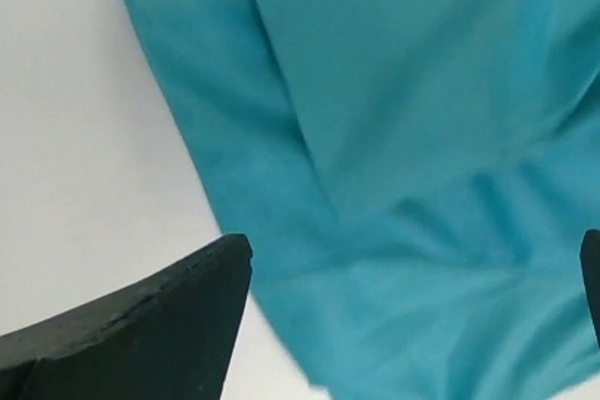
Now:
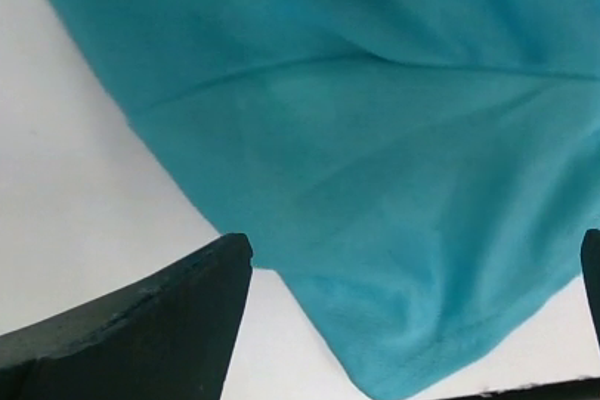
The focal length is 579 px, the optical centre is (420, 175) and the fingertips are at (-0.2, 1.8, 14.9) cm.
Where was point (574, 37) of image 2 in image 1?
[547, 247]
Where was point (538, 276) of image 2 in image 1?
out of view
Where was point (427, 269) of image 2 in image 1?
[435, 395]
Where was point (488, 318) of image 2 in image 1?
out of view
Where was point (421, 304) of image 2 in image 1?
out of view
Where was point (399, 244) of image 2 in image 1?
[418, 376]
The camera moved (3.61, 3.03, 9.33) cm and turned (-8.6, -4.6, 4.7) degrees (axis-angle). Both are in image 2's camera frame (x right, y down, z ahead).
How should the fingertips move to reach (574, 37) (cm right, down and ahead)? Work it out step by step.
Match in image 1: (547, 247)
Lens distortion: small
Without the rotation = (547, 247) rotated by (8.6, 4.6, -4.7) degrees = (598, 148)
Parallax in y = 148 - 37 = 111 px
Pixels from centre = 148 - 175 = -27 px
Depth = (focal length * move down - pixels from centre * move ahead) / parallax = (579 * 3.03 - (-27) * 9.33) / 111 = (1754.37 - (-251.91)) / 111 = 2006.28 / 111 = 18.1 cm
Right of the camera = (x - centre x) * depth / focal length = (574 - 420) * 18.1 / 579 = 4.8 cm
Down from the camera = (y - centre y) * depth / focal length = (37 - 175) * 18.1 / 579 = -4.3 cm
From the fingertips = (right, down, depth) - fingertips = (4.8, -4.3, 18.1) - (-0.2, 1.8, 14.9) = (5.0, -6.1, 3.2) cm
Between the fingers? no
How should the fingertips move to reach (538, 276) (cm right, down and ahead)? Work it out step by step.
Match in image 1: out of view, so can't triangulate
Depth ~ 20.8 cm
Right of the camera = (x - centre x) * depth / focal length = (538 - 420) * 20.8 / 579 = 4.2 cm
Down from the camera = (y - centre y) * depth / focal length = (276 - 175) * 20.8 / 579 = 3.6 cm
From the fingertips = (right, down, depth) - fingertips = (4.2, 3.6, 20.8) - (-0.2, 1.8, 14.9) = (4.4, 1.8, 5.9) cm
Between the fingers? no
